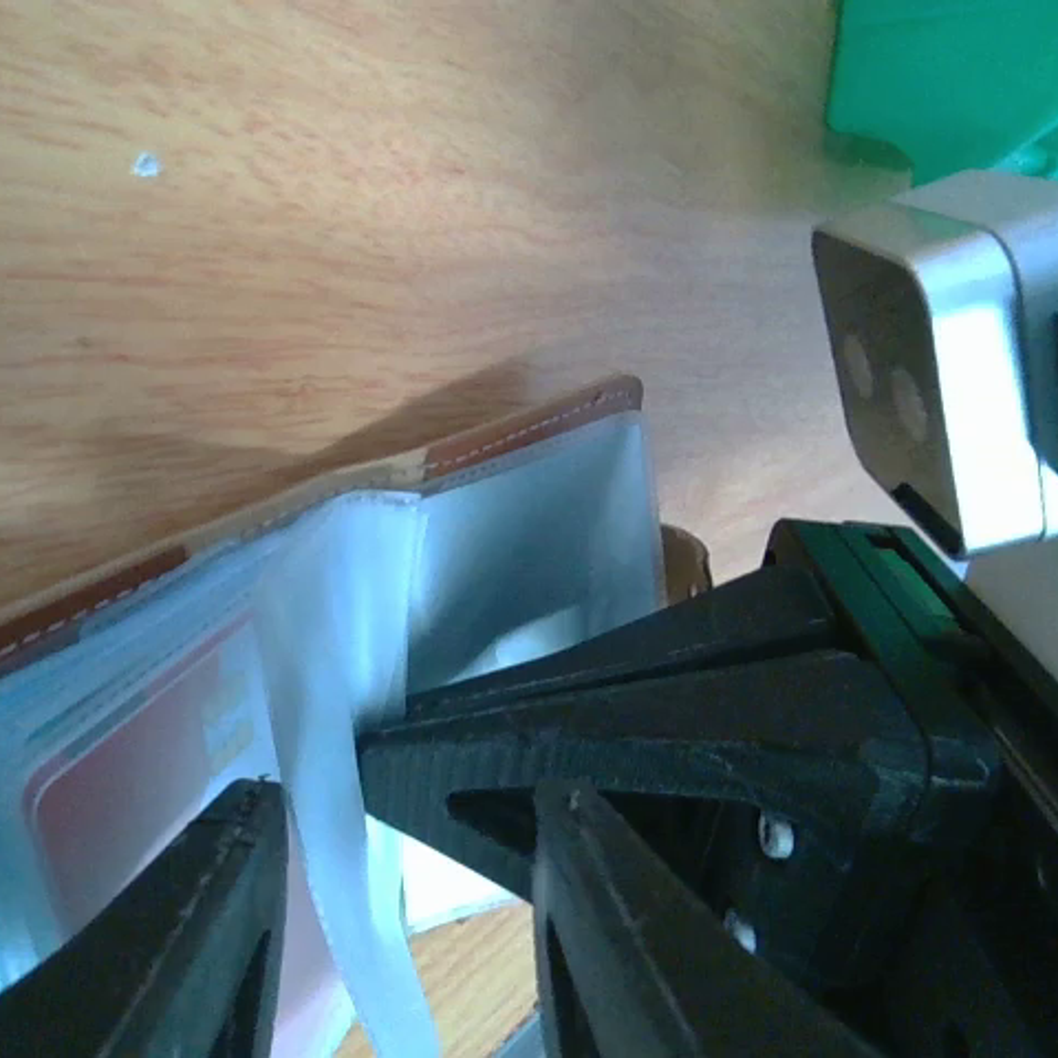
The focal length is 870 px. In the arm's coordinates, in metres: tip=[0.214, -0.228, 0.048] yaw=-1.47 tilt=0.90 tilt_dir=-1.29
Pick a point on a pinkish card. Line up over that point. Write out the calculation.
Pinkish card: at (137, 770)
Spot straight below the gripper: (229, 730)
Offset right in the image: about -0.014 m
Offset up in the image: about 0.000 m
Image right, in the arm's axes = (cos(yaw), sin(yaw)) = (cos(-1.47), sin(-1.47)) = (0.101, -0.995)
Image up, in the arm's axes = (-sin(yaw), cos(yaw)) = (0.995, 0.101)
Move = offset right * image right + offset up * image up = -0.014 * (0.101, -0.995) + 0.000 * (0.995, 0.101) = (-0.001, 0.014) m
New position = tip + move = (0.214, -0.228) + (-0.001, 0.014) = (0.213, -0.214) m
Length of the move = sqrt((-0.001)^2 + 0.014^2) = 0.014 m
Lined up before moving (within 0.02 m)? 0.014 < 0.02, so yes
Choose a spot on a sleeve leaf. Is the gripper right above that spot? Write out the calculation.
Sleeve leaf: at (338, 730)
Spot straight below the gripper: (229, 730)
Offset right in the image: about 0.019 m
Offset up in the image: about -0.009 m
Image right, in the arm's axes = (cos(yaw), sin(yaw)) = (cos(-1.47), sin(-1.47)) = (0.101, -0.995)
Image up, in the arm's axes = (-sin(yaw), cos(yaw)) = (0.995, 0.101)
Move = offset right * image right + offset up * image up = 0.019 * (0.101, -0.995) + (-0.009) * (0.995, 0.101) = (-0.007, -0.020) m
New position = tip + move = (0.214, -0.228) + (-0.007, -0.020) = (0.207, -0.248) m
Length of the move = sqrt((-0.007)^2 + (-0.020)^2) = 0.021 m
Lined up (within 0.02 m)? 0.021 >= 0.02, so no
